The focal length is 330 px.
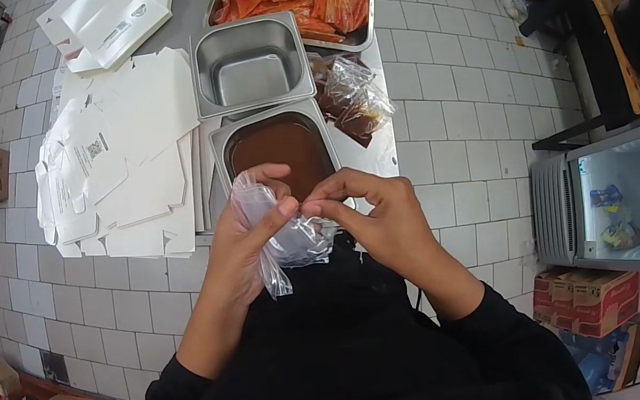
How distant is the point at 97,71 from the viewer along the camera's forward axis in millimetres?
508

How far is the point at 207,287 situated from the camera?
28.9 cm

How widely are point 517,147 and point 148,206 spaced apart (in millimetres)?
1712

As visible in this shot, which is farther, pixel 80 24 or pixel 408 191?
pixel 80 24

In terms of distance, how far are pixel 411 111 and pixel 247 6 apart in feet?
3.566

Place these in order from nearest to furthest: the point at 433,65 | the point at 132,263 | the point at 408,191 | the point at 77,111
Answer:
the point at 408,191 < the point at 77,111 < the point at 132,263 < the point at 433,65

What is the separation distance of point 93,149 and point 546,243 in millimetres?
1783

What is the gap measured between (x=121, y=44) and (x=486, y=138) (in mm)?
1594

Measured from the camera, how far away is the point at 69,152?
1.546 ft

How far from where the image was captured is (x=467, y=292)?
0.969ft

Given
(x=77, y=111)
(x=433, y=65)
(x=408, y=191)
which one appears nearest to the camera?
(x=408, y=191)

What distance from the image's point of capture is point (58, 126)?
1.568ft

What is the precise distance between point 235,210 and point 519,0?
88.00 inches

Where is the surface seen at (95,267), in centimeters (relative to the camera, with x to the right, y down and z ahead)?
(-105.2, 33.7, 125.3)

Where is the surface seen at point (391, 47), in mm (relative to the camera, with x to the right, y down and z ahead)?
(379, -766, 1497)

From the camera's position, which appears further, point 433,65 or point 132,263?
point 433,65

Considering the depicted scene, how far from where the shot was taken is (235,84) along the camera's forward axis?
20.64 inches

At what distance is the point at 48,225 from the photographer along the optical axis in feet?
1.511

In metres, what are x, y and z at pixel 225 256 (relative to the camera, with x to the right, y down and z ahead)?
(-0.084, 0.052, 0.282)

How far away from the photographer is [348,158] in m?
0.549

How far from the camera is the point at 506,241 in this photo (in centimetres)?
145.3

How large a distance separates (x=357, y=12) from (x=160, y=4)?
0.395m
